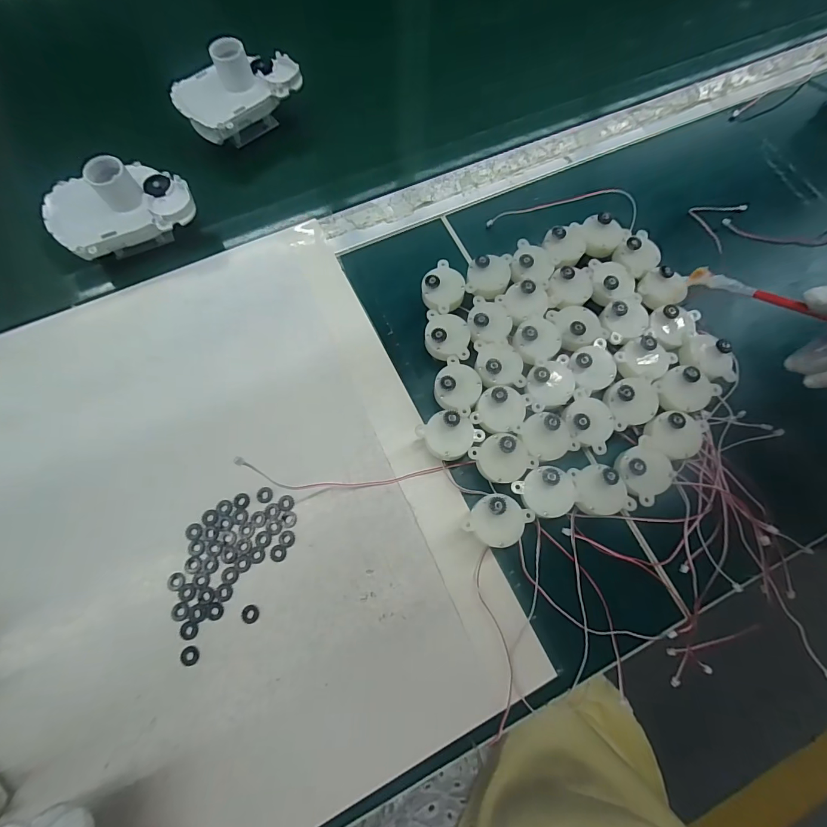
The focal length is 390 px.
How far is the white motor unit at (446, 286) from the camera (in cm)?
30.0
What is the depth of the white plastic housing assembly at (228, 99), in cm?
34.6
